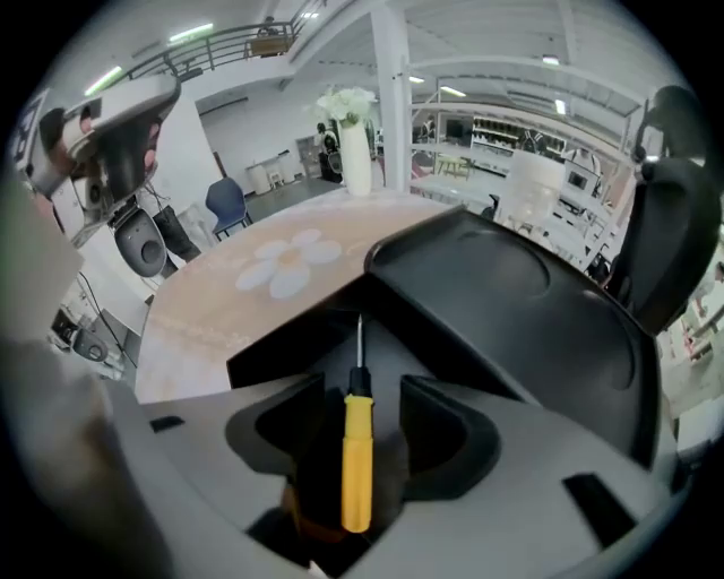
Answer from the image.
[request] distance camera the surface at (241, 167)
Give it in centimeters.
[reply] Roughly 307.4cm.
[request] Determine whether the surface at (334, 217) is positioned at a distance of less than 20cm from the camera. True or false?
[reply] False.
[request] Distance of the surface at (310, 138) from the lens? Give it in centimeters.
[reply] Around 356.5cm.
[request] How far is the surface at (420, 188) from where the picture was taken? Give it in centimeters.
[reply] Depth: 180.9cm.
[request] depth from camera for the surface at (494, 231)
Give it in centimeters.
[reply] About 14.3cm from the camera.
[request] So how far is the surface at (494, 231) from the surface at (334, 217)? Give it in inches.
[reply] ~12.3in
